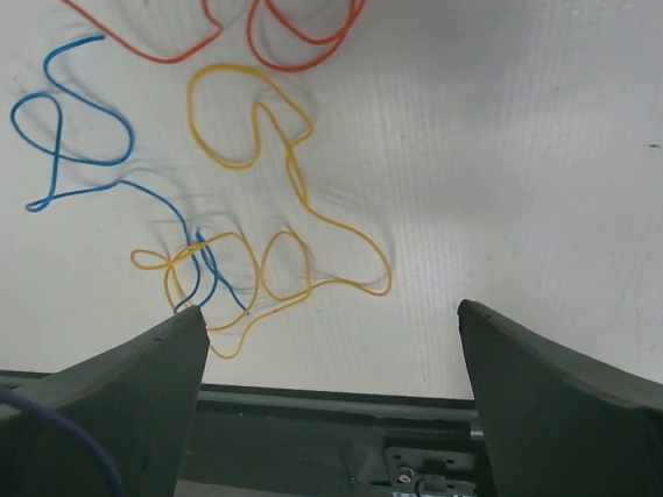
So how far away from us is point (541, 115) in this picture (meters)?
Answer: 0.180 meters
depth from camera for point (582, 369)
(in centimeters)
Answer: 8.7 centimeters
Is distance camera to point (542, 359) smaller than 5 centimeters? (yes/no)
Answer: No
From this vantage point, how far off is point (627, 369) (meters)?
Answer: 0.255 meters
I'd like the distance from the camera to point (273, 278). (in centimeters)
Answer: 26.6 centimeters
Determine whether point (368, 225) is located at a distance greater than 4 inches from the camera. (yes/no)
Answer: Yes
